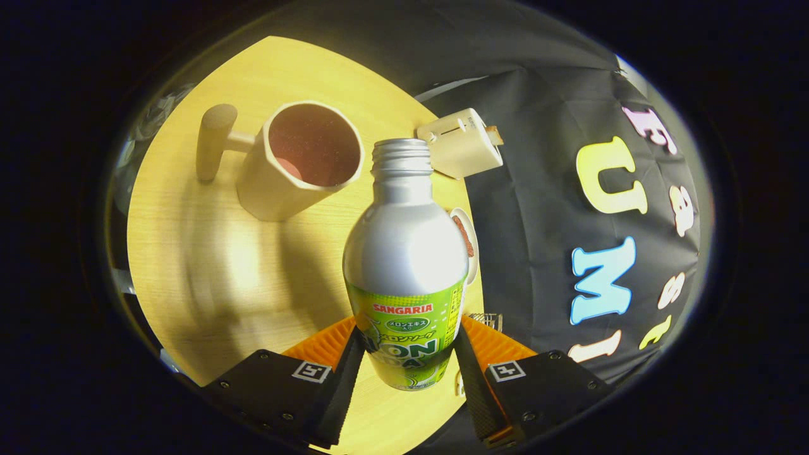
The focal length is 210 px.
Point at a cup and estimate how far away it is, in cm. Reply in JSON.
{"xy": [304, 158], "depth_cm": 21.8}
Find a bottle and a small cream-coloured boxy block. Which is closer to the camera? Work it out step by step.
Bottle: at (406, 258), depth ≈ 8.0 cm
Small cream-coloured boxy block: at (464, 141), depth ≈ 42.3 cm
Depths: 8.0 < 42.3
Closer to the camera: bottle
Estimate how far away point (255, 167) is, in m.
0.123
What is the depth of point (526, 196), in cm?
62.6
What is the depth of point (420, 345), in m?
0.094
